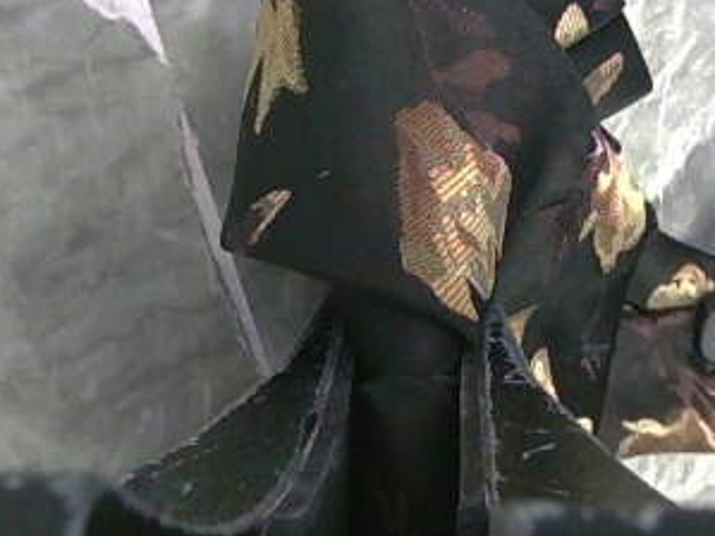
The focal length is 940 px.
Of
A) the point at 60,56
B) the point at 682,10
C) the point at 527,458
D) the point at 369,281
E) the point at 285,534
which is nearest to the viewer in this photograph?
the point at 285,534

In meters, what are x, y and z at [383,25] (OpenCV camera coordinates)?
(0.003, -0.029, 0.109)

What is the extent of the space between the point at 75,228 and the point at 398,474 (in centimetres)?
7.5

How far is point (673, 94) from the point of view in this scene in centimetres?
22.0

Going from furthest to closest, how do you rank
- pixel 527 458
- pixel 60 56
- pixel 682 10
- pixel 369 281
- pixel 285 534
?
1. pixel 682 10
2. pixel 60 56
3. pixel 369 281
4. pixel 527 458
5. pixel 285 534

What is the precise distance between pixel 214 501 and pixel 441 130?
5.2cm

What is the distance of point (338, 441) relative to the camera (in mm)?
92

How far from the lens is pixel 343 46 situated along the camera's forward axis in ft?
0.359

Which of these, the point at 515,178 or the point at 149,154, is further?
the point at 149,154

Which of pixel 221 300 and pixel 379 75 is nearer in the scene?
pixel 379 75

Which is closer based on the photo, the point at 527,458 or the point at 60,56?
the point at 527,458

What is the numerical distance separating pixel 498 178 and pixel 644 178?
118 mm

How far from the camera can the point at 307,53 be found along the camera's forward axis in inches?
4.39

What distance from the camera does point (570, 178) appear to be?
0.431 ft

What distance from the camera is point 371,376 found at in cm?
11.3

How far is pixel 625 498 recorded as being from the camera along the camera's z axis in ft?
0.250

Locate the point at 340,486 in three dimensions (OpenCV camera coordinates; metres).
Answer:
(-0.001, 0.018, 0.079)

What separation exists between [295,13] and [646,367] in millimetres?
122

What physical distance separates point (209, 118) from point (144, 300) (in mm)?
32

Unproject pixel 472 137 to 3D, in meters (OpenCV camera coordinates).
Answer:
(0.014, -0.016, 0.110)

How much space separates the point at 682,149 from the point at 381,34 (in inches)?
5.48

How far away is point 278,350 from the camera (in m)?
0.174

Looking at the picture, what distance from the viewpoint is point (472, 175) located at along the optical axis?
0.358ft
